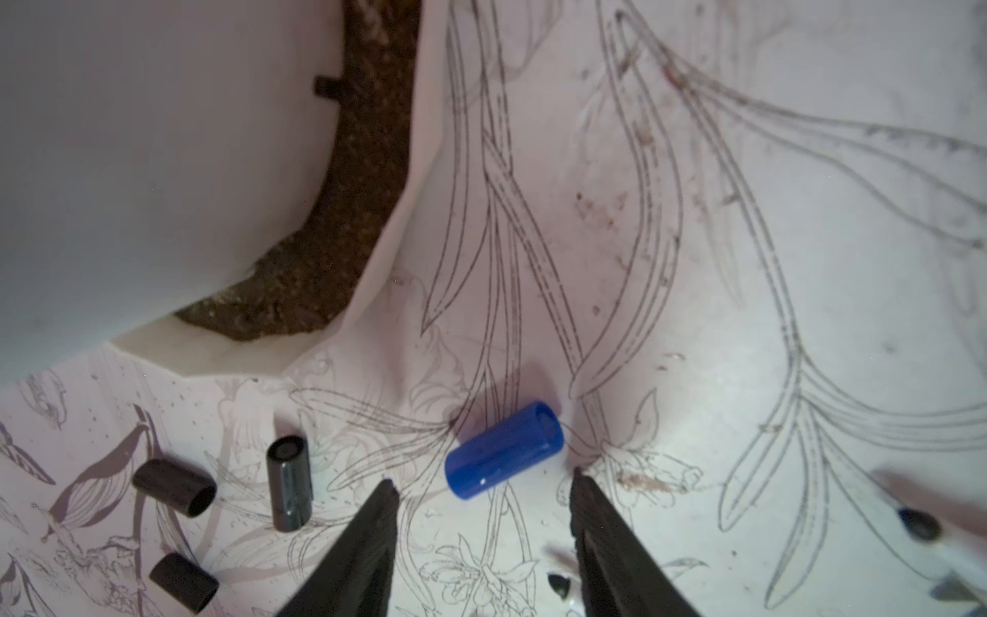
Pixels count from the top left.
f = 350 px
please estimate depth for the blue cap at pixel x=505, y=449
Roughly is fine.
4 inches from the camera.
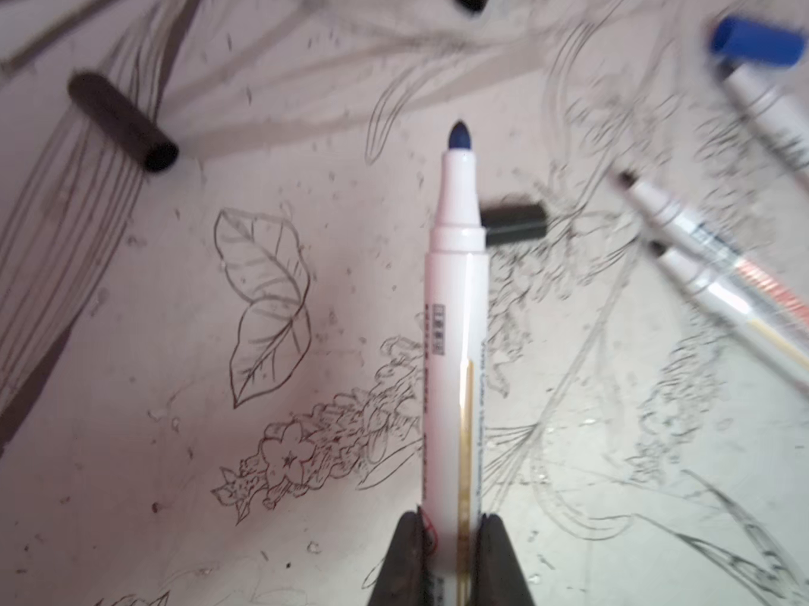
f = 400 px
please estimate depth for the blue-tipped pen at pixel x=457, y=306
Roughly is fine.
3 inches from the camera.
